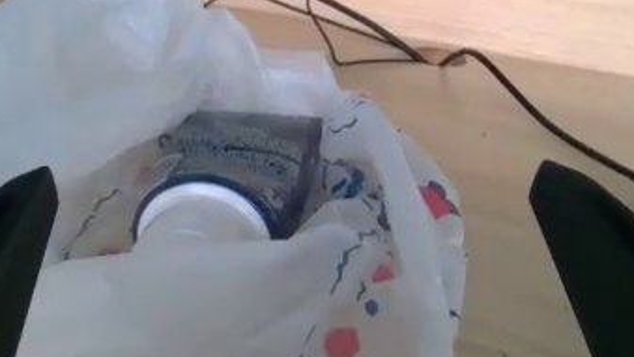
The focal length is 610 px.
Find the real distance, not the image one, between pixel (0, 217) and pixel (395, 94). 41 centimetres
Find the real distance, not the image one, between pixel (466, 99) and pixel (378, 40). 11 centimetres
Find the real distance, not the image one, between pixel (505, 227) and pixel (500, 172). 6 centimetres
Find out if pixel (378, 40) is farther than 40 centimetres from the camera yes
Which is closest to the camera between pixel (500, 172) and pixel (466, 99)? pixel (500, 172)
